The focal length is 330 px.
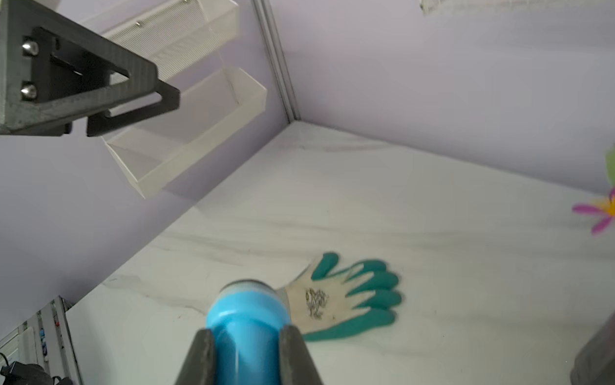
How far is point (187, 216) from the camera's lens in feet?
2.436

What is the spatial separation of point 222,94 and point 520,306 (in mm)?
635

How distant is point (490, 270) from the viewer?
509 mm

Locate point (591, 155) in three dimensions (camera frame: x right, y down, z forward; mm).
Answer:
(396, -54, 555)

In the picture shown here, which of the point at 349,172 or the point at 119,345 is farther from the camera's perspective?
the point at 349,172

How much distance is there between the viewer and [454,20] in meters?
0.550

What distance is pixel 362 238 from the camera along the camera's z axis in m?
0.591

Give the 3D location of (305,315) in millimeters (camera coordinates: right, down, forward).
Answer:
(-9, 164, 503)

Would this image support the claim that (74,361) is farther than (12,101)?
Yes

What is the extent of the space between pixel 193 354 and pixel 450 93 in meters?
0.649

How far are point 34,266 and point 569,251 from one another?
891 mm

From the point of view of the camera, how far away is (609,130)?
0.523 m

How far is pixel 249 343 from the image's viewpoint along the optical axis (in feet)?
0.278

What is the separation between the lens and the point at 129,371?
504 mm

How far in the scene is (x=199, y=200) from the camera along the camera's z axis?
833 mm

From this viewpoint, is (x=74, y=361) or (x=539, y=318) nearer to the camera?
(x=539, y=318)

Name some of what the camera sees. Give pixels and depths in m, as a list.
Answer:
- blue stamp (247, 360): 0.080 m

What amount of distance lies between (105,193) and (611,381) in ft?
2.493
